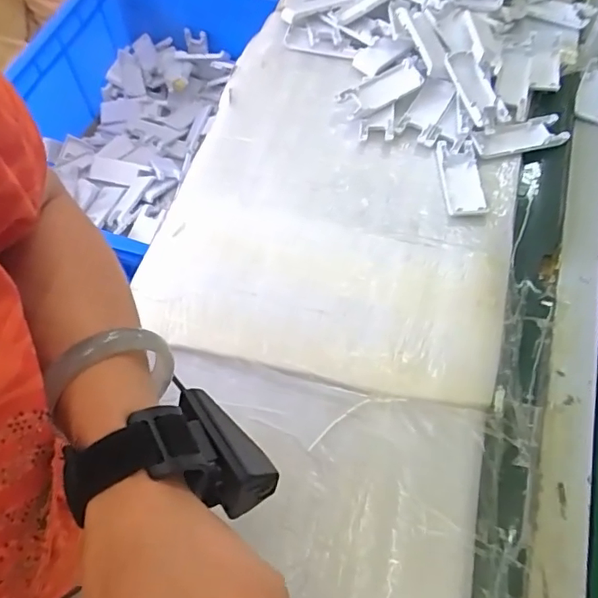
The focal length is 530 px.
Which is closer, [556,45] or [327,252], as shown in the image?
[327,252]

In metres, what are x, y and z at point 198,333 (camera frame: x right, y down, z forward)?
(-0.093, 0.031, 0.490)

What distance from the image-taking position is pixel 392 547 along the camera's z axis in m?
0.413

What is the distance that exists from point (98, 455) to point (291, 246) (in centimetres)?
34.1

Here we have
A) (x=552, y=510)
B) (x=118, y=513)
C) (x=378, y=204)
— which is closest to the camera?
(x=118, y=513)

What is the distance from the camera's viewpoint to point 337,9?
27.58 inches

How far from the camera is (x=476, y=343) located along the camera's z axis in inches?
19.31

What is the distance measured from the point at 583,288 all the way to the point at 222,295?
0.358 metres

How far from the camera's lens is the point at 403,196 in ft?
1.897

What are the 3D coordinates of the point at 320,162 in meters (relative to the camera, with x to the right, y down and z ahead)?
(0.024, -0.155, 0.605)

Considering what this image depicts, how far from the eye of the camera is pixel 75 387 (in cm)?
25.8

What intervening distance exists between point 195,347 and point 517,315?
0.308 meters

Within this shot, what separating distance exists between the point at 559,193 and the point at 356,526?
420 millimetres

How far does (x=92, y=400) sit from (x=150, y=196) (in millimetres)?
613

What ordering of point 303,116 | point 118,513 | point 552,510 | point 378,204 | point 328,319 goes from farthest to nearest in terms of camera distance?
point 303,116
point 378,204
point 328,319
point 552,510
point 118,513

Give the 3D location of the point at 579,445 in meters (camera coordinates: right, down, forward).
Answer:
(0.238, 0.124, 0.452)

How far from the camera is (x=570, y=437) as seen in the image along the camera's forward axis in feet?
1.496

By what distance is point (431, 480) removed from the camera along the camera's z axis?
17.23 inches

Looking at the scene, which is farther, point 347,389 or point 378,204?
point 378,204

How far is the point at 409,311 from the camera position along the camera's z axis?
0.499 metres

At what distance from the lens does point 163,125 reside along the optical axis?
96.2 cm

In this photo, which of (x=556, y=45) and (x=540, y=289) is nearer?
(x=540, y=289)

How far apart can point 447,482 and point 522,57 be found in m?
0.531
